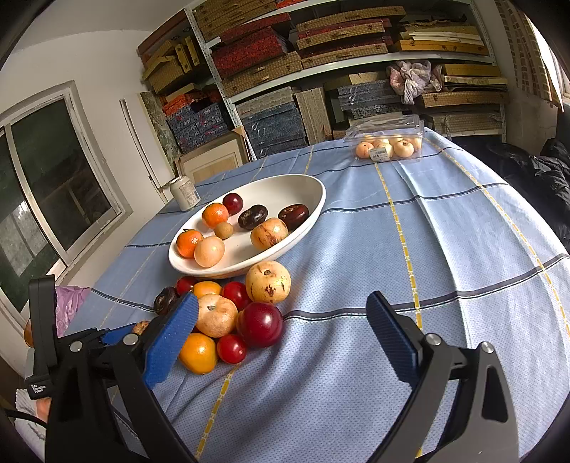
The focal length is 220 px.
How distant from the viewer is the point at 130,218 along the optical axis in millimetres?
1247

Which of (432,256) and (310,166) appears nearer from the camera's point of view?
(432,256)

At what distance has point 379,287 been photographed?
0.185 meters

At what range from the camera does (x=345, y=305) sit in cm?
18.2

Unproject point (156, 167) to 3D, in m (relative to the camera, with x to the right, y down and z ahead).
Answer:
(-0.974, -0.525, 1.454)

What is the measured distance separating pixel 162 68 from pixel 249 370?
1.977m

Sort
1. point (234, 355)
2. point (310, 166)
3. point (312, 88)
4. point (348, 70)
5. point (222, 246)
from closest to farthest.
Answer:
point (234, 355)
point (222, 246)
point (310, 166)
point (348, 70)
point (312, 88)

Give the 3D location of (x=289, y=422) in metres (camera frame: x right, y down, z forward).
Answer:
(0.005, 0.132, 0.112)

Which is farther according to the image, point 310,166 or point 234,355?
point 310,166

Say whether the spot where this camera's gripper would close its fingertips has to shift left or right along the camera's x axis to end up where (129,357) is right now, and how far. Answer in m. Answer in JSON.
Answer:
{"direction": "left", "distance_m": 0.054}

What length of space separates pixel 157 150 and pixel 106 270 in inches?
54.42

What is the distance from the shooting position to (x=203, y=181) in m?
0.764

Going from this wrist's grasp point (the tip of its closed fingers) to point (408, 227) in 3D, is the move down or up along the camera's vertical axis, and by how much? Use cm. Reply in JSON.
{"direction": "up", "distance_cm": 4.5}

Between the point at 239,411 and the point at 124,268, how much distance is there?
0.444 m

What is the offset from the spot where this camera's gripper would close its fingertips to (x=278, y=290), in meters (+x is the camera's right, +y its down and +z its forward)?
(-0.004, 0.014, 0.064)

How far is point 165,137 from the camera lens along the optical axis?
149.9cm

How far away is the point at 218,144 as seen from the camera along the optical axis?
1406mm

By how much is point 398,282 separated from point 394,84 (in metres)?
1.279

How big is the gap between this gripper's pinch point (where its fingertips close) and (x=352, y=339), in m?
0.077

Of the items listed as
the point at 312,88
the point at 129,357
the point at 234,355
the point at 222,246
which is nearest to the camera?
the point at 129,357

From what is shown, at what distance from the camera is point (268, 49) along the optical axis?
915 mm

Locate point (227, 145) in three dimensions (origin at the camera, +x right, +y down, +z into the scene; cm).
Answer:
(-37.1, -60.7, 137.2)

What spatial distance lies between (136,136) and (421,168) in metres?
1.749

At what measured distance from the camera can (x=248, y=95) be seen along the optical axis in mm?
1208

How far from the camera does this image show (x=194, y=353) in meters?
0.157

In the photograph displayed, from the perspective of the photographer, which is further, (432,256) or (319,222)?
(319,222)

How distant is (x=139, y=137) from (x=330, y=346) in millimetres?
1788
